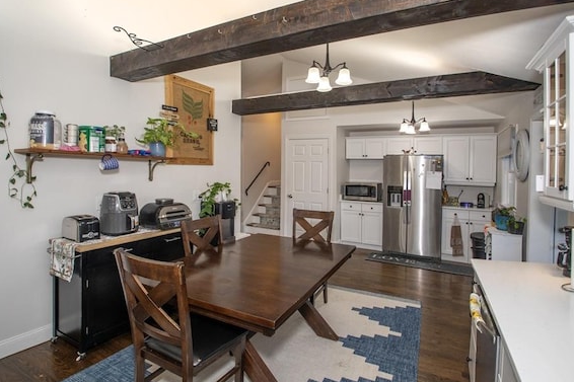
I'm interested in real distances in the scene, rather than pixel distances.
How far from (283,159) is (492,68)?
12.7 ft

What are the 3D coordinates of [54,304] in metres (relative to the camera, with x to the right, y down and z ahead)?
(-1.93, 0.94, 2.68)

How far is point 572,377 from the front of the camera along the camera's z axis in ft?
3.18

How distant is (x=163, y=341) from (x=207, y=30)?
216 cm

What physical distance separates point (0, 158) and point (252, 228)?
15.5 ft

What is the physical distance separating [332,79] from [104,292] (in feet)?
15.0

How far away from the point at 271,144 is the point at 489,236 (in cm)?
506

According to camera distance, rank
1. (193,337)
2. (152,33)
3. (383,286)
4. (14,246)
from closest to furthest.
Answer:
(193,337), (14,246), (152,33), (383,286)

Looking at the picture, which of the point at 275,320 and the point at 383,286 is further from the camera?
the point at 383,286

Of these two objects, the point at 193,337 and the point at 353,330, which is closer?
the point at 193,337

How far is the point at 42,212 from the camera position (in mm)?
2624

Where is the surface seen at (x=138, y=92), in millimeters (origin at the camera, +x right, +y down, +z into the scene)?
(-1517, -1005, 3311)

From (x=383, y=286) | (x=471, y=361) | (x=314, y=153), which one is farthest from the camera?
(x=314, y=153)

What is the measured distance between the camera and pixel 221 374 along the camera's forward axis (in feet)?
7.21

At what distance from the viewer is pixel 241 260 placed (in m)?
2.26

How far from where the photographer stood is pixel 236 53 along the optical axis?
245 cm

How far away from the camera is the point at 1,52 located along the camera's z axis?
92.9 inches

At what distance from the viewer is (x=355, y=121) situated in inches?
218

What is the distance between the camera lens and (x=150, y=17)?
3283mm

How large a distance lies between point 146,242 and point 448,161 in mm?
4631

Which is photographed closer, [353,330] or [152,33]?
[353,330]

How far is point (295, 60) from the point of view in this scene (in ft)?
18.6

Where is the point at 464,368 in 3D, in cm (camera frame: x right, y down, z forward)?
(127, 126, 227)
